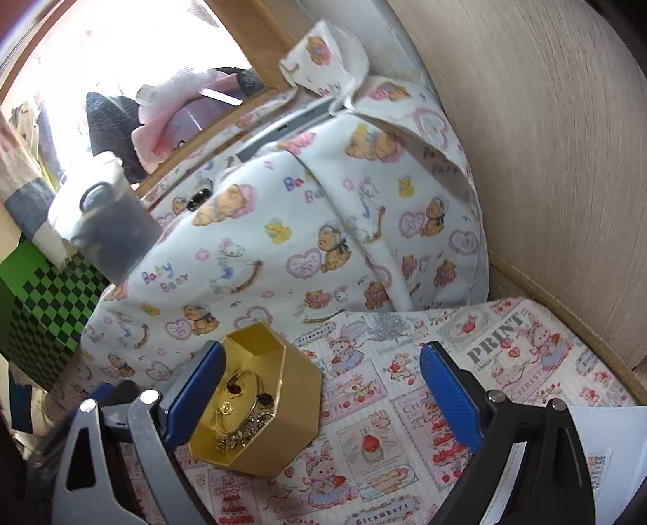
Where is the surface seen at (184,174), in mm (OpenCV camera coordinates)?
(-149, -96, 230)

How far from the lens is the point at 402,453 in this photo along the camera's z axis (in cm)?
11.2

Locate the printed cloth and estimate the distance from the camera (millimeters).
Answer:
(408,407), 137 millimeters

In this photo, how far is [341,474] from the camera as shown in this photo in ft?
0.368

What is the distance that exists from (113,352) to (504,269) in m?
0.394

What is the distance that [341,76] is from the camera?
16.8 centimetres

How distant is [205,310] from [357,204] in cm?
14.6

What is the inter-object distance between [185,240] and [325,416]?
15.7 cm

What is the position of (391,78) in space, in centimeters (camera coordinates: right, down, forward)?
(5.4, -14.7, 15.7)

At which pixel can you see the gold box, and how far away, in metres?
(259, 402), 0.177 metres

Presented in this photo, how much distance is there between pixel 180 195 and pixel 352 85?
20.0cm

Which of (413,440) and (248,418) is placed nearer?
(413,440)

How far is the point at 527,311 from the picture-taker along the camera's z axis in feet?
0.460

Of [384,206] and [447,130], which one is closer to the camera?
[447,130]

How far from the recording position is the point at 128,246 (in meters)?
0.168

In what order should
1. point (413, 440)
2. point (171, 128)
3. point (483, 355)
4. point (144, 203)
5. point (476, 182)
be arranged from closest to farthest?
point (413, 440) → point (483, 355) → point (476, 182) → point (144, 203) → point (171, 128)

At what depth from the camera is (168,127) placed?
265 millimetres

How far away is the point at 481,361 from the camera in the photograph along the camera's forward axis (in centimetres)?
13.7

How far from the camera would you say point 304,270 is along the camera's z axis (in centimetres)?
19.3
